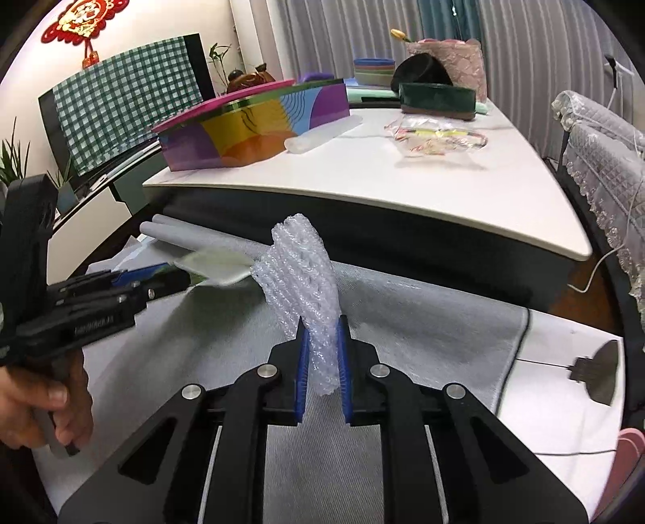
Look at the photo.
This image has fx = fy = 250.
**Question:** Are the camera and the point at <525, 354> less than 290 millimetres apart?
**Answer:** yes

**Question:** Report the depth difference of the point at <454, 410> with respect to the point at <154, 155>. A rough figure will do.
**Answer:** -902 millimetres

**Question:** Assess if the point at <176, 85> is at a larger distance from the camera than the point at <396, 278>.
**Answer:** yes

